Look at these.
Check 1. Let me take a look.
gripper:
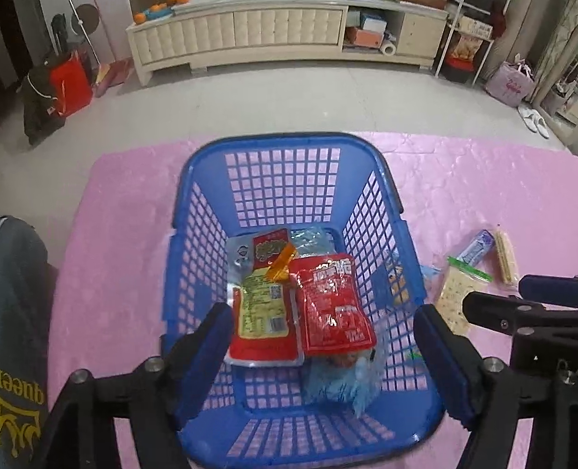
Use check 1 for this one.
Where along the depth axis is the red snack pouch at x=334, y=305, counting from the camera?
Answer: 22.1 cm
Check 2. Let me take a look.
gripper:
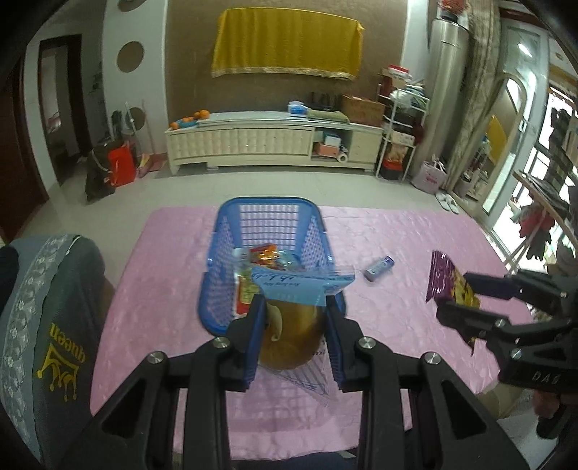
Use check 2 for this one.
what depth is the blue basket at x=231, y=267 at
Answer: 39.8 cm
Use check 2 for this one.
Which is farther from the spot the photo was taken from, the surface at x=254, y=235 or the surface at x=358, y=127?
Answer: the surface at x=358, y=127
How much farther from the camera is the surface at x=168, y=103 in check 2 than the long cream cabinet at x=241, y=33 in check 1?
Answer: 26.4 cm
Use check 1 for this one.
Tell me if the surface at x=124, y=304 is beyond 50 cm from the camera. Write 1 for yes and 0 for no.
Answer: 0
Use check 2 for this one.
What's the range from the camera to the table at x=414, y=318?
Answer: 38.1 cm
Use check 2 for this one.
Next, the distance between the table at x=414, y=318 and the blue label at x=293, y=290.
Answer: 38.8 cm
